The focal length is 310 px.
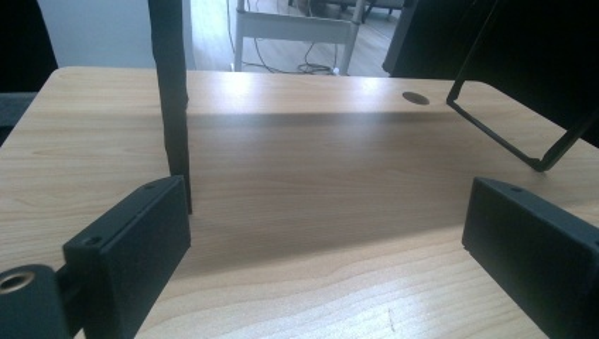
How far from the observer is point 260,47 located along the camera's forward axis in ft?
8.20

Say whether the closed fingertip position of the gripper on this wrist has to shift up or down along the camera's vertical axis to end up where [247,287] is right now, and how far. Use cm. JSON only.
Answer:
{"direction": "down", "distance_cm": 7.7}

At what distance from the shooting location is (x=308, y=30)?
1919mm

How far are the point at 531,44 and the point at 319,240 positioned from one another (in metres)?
0.92

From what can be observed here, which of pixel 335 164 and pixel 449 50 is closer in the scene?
pixel 335 164

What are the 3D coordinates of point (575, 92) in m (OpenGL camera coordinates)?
(0.712, 0.196, -0.779)

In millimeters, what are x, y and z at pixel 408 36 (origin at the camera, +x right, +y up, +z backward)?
(601, 720, -1648)

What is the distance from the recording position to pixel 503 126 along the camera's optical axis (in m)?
0.51

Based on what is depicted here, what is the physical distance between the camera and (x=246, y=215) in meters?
0.27

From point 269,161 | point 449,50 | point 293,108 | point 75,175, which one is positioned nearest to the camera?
point 75,175

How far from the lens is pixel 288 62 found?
233.2cm

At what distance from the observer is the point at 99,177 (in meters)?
0.27

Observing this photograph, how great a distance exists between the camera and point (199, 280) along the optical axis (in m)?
0.21

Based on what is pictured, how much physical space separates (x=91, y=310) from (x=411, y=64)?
1882 millimetres

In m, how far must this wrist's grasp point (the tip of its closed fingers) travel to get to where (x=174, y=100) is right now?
0.12

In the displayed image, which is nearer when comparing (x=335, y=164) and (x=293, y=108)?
(x=335, y=164)

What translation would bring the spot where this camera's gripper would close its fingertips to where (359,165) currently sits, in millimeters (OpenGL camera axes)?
(61, 10, -243)

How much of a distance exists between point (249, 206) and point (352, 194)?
108 mm

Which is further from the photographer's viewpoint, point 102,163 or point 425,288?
point 102,163

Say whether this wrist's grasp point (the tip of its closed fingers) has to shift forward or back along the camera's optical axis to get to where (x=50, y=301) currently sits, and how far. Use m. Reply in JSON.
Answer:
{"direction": "back", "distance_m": 0.062}

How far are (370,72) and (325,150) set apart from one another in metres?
2.23

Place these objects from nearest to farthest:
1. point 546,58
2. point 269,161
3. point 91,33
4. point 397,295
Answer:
point 397,295 → point 269,161 → point 546,58 → point 91,33

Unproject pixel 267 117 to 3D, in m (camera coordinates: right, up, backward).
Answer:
(-0.040, 0.067, -0.405)

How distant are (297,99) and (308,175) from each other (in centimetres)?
17.9

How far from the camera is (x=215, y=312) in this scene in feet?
0.65

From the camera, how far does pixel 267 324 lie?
0.20 meters

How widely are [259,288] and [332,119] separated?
0.28m
